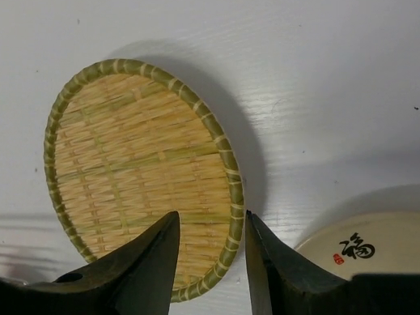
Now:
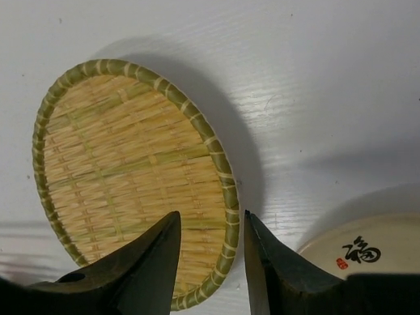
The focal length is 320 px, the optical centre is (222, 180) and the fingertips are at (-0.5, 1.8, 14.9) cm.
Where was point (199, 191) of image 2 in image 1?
[206, 187]
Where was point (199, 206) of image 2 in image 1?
[205, 201]
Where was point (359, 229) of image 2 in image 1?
[356, 226]
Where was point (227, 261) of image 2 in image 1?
[230, 254]
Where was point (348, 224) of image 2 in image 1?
[345, 221]
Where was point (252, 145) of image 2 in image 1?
[257, 145]
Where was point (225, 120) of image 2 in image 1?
[232, 121]
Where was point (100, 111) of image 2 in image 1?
[114, 108]
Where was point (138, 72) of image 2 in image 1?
[154, 72]
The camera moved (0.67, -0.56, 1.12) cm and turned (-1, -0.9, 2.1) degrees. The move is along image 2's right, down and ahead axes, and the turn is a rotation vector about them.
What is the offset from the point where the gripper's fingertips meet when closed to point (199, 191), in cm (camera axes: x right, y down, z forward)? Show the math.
In image 1: (206, 187)
Lens distortion: small
Corrected for the turn = (206, 187) rotated by (1, 0.9, -2.1) degrees = (211, 182)
Shift in x = 211 − 199 = 12 px
Pixels from centre = 211 − 222 = -11 px
Depth = (focal length × move right − pixels from centre × move ahead) / shift = (320 × 0.67 − (-11) × 1.12) / 12 = (214.4 − (-12.32)) / 12 = 226.72 / 12 = 18.9 cm
Right of the camera = (x − centre x) × depth / focal length = (199 − 222) × 18.9 / 320 = -1.4 cm
Down from the camera = (y − centre y) × depth / focal length = (191 − 180) × 18.9 / 320 = 0.6 cm
Offset = (right, down, depth) − fingertips = (-1.4, 0.6, 18.9) − (-0.5, 1.8, 14.9) = (-0.9, -1.2, 4.0) cm
If I closed now, would that point be between the fingertips? no
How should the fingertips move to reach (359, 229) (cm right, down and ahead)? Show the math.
In image 1: (356, 226)
Lens distortion: small
Corrected for the turn = (356, 226) rotated by (1, 0.9, -2.1) degrees = (363, 216)
Shift in y = 216 − 229 = -13 px
Pixels from centre = 216 − 180 = 36 px
Depth = (focal length × move down − pixels from centre × move ahead) / shift = (320 × (-0.56) − 36 × 1.12) / (-13) = (-179.2 − 40.32) / (-13) = -219.52 / (-13) = 16.9 cm
Right of the camera = (x − centre x) × depth / focal length = (359 − 222) × 16.9 / 320 = 7.2 cm
Down from the camera = (y − centre y) × depth / focal length = (229 − 180) × 16.9 / 320 = 2.6 cm
Offset = (right, down, depth) − fingertips = (7.2, 2.6, 16.9) − (-0.5, 1.8, 14.9) = (7.7, 0.8, 2.0) cm
If I closed now, would that point be between the fingertips? no
